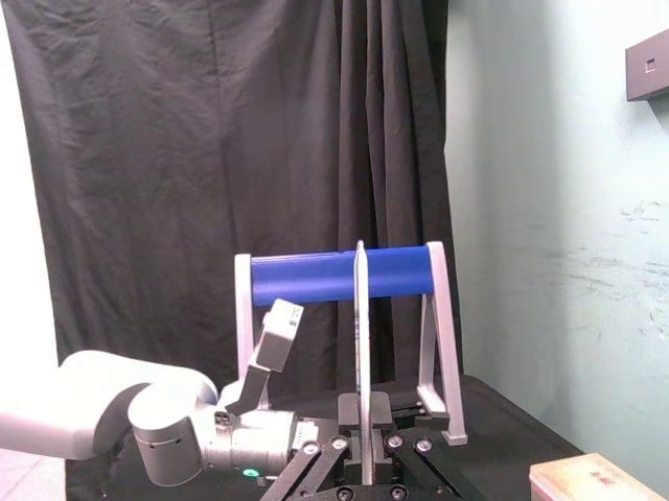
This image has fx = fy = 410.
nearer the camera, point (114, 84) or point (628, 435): point (628, 435)
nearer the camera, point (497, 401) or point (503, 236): point (497, 401)
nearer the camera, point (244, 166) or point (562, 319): point (562, 319)
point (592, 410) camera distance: 87.1 centimeters
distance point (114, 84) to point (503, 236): 128.0 centimeters
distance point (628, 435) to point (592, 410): 8.8 centimeters
